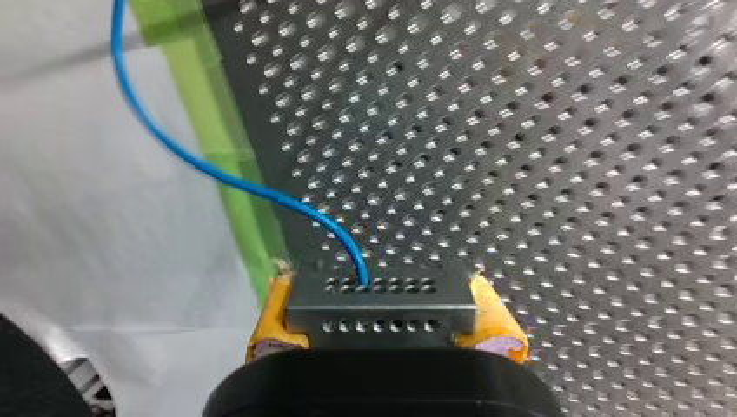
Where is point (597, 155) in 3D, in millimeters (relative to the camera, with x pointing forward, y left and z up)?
(312, -134, 40)

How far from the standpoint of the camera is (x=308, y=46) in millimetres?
327

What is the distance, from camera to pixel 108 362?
56.8cm

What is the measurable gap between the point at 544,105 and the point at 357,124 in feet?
0.379

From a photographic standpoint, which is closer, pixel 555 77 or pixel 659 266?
pixel 555 77

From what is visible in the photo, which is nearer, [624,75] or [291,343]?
[291,343]

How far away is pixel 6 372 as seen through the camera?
53.8 cm

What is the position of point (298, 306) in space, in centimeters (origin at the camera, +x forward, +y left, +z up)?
(11.1, 1.5, -1.8)

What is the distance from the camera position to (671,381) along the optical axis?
1.176 ft

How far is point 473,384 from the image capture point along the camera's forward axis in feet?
0.257

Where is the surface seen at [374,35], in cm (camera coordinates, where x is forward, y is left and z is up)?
(31.2, -0.2, 11.2)

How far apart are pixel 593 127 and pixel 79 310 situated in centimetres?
50.4

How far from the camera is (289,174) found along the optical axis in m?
0.371

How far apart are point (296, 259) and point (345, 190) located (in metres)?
0.075

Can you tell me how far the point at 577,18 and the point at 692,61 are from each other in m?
0.063

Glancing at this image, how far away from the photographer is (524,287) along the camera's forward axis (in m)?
0.360

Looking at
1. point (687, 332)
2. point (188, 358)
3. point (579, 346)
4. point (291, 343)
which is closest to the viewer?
point (291, 343)

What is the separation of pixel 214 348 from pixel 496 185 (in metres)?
0.302

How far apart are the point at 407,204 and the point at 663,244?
0.521ft

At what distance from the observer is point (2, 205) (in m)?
0.479

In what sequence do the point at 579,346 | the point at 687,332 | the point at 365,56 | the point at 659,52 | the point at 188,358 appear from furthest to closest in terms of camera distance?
the point at 188,358
the point at 579,346
the point at 687,332
the point at 365,56
the point at 659,52

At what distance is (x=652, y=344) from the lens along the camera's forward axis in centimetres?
35.1

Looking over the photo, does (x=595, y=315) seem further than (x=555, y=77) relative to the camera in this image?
Yes
